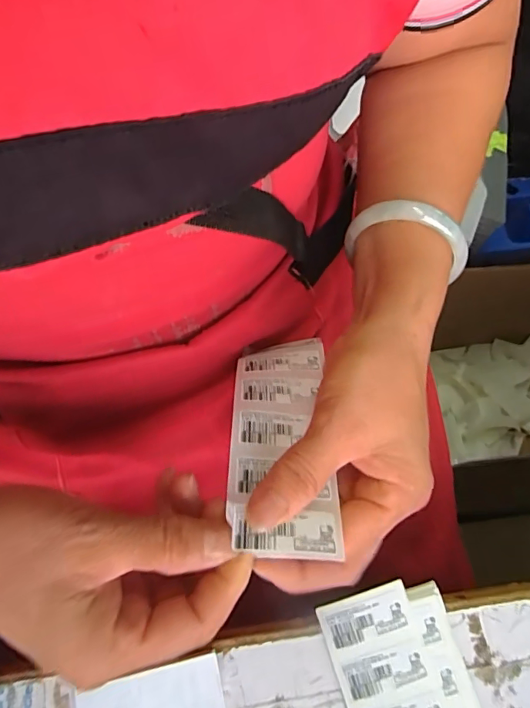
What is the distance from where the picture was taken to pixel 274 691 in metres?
0.268

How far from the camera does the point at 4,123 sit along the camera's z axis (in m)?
0.151

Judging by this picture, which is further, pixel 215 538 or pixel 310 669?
pixel 310 669

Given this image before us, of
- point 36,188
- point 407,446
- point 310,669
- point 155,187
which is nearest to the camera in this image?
point 36,188

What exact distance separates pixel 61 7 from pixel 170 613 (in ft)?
0.695

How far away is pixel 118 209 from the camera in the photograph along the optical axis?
188mm

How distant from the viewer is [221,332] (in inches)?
10.53

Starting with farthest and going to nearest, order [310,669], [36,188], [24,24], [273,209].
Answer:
[310,669] > [273,209] > [36,188] > [24,24]

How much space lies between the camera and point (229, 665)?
0.885 ft

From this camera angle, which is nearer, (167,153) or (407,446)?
(167,153)

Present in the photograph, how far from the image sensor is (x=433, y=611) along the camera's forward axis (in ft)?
0.877

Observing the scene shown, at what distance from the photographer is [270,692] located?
10.54 inches

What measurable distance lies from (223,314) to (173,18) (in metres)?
0.152

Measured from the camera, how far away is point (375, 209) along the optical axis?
26.7 centimetres

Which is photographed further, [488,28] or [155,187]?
[488,28]

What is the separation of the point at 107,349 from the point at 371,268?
0.150 metres

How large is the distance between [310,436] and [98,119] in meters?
0.147

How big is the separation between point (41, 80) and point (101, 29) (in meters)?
0.024

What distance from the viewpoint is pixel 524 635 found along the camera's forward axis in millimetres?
276

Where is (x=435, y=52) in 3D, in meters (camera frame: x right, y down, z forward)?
(0.100, -0.177, 0.280)

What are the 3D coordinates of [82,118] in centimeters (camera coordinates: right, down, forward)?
(-6.2, -8.0, 16.2)

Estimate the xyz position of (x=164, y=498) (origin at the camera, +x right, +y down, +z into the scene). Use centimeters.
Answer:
(-4.9, 7.0, 23.0)
